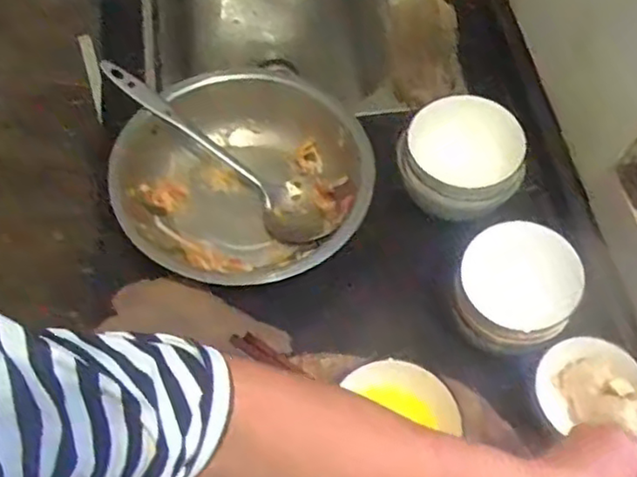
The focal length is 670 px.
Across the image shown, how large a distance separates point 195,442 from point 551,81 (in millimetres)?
1052

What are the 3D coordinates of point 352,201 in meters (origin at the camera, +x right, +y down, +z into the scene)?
(0.038, -0.041, 0.748)

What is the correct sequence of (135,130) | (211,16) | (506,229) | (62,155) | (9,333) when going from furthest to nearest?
(211,16)
(135,130)
(506,229)
(62,155)
(9,333)

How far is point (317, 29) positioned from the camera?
130.8 centimetres

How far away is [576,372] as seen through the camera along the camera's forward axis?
677 millimetres

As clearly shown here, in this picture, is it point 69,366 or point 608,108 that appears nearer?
point 69,366

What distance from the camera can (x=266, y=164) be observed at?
0.818 meters

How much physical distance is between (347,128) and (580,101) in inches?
25.04

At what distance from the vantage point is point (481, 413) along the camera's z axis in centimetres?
63.2

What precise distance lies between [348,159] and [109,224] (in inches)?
11.00

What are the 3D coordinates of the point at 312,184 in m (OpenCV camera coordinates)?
(-0.007, -0.063, 0.785)

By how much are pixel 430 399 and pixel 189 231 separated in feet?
1.151

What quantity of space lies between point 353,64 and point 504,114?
708 millimetres

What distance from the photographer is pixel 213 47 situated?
3.905 ft

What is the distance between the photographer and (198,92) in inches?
31.29

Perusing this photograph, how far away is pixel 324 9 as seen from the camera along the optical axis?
127.2 centimetres

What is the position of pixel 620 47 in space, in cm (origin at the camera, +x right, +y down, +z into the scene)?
(51.9, -32.9, 116.4)

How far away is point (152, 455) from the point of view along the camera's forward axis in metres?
0.338

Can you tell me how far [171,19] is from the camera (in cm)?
110.3

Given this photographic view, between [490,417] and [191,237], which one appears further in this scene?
[191,237]

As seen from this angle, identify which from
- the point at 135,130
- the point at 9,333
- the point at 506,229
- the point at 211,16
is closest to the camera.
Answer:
the point at 9,333

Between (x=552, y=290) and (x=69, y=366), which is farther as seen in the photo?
(x=552, y=290)

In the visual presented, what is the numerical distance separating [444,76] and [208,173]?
35.3 cm
